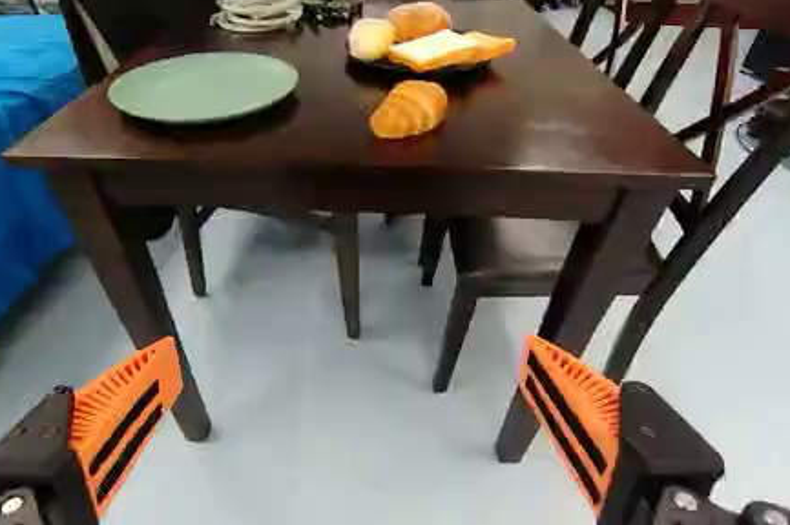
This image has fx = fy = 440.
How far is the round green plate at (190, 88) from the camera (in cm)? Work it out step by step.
True size: about 25.6 cm
Endpoints: (110, 88), (294, 88)
Size in pixels = 294 - 110 = 184 px
Distance = focal length * true size / size in pixels = 440 * 25.6 / 184 = 61.2 cm
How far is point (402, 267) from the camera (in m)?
1.427
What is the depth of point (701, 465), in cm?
11.0
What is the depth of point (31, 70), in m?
1.266
